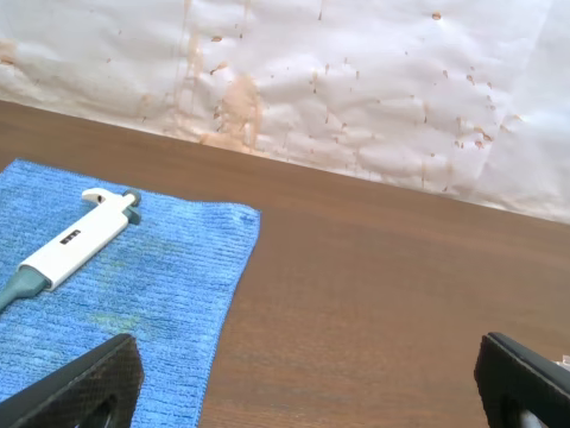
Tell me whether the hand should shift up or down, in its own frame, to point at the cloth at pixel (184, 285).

down

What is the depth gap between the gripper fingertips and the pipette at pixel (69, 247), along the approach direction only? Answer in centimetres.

about 18.9 cm

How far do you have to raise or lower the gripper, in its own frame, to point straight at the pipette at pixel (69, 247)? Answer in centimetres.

down: 9.2 cm

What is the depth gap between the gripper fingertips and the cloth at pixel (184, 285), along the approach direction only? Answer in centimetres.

about 19.6 cm

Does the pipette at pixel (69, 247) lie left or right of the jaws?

left

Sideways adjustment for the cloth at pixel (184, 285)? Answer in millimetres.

left: 113 mm

